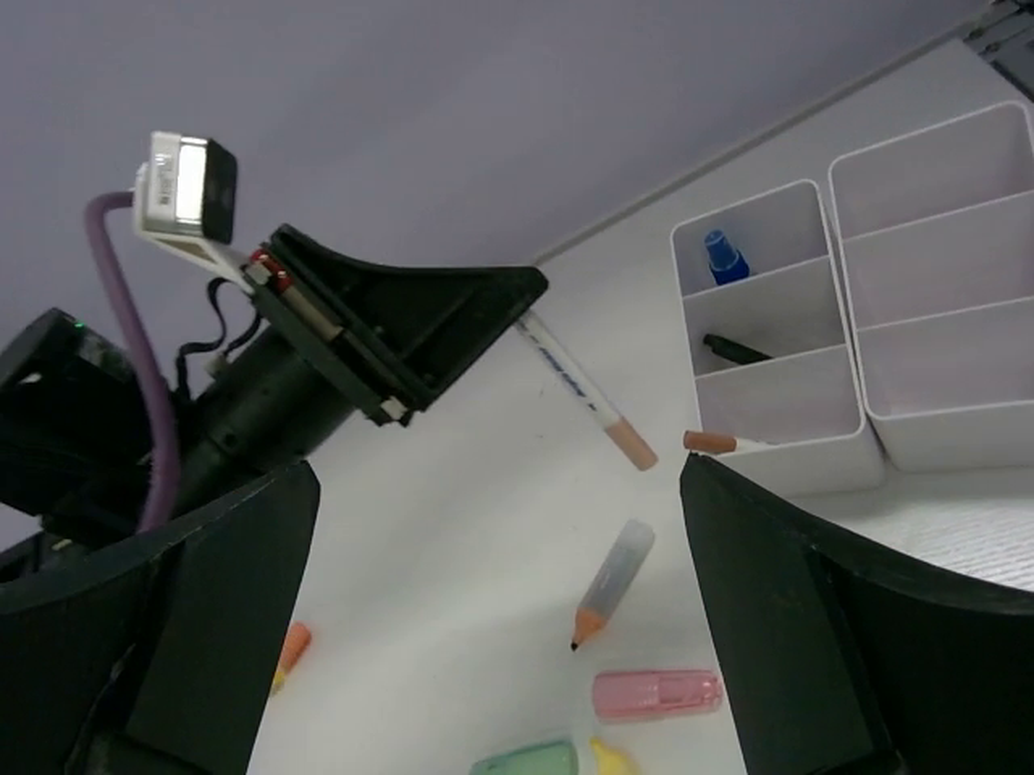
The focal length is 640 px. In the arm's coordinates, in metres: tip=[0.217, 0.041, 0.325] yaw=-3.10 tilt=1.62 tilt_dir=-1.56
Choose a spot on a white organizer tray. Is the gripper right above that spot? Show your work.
White organizer tray: at (795, 402)
Going straight down, the gripper lands at: (855, 753)
Gap right in the picture ≈ 0.043 m, ignoring height (the point only appears left of the landing spot because of the viewpoint)
Gap up in the picture ≈ 0.173 m
Picture right, in the arm's axes = (cos(yaw), sin(yaw)) = (cos(-3.10), sin(-3.10)) = (-0.999, -0.042)
Picture up, in the arm's axes = (-sin(yaw), cos(yaw)) = (0.042, -0.999)
Move = gap right × picture right + gap up × picture up = 0.043 × (-0.999, -0.042) + 0.173 × (0.042, -0.999) = (-0.036, -0.175) m
New position = tip + move = (0.217, 0.041) + (-0.036, -0.175) = (0.181, -0.134) m
Length of the move = √((-0.036)² + (-0.175)²) = 0.179 m
Lined up (within 0.02 m)? 0.179 ≥ 0.02, so no
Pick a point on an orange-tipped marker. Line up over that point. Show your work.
Orange-tipped marker: at (634, 544)
Going straight down, the gripper lands at: (855, 753)
Gap right in the picture ≈ -0.102 m
Gap up in the picture ≈ 0.150 m
Picture right, in the arm's axes = (cos(yaw), sin(yaw)) = (cos(-3.10), sin(-3.10)) = (-0.999, -0.042)
Picture up, in the arm's axes = (-sin(yaw), cos(yaw)) = (0.042, -0.999)
Move = gap right × picture right + gap up × picture up = -0.102 × (-0.999, -0.042) + 0.150 × (0.042, -0.999) = (0.108, -0.146) m
New position = tip + move = (0.217, 0.041) + (0.108, -0.146) = (0.325, -0.105) m
Length of the move = √(0.108² + (-0.146)²) = 0.182 m
Lined up before the move (within 0.02 m)? 0.182 ≥ 0.02, so no
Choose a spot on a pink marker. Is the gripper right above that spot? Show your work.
Pink marker: at (634, 695)
Going straight down, the gripper lands at: (855, 753)
Gap right in the picture ≈ -0.117 m
Gap up in the picture ≈ 0.048 m
Picture right, in the arm's axes = (cos(yaw), sin(yaw)) = (cos(-3.10), sin(-3.10)) = (-0.999, -0.042)
Picture up, in the arm's axes = (-sin(yaw), cos(yaw)) = (0.042, -0.999)
Move = gap right × picture right + gap up × picture up = -0.117 × (-0.999, -0.042) + 0.048 × (0.042, -0.999) = (0.119, -0.043) m
New position = tip + move = (0.217, 0.041) + (0.119, -0.043) = (0.336, -0.002) m
Length of the move = √(0.119² + (-0.043)²) = 0.127 m
Lined up (within 0.02 m)? 0.127 ≥ 0.02, so no
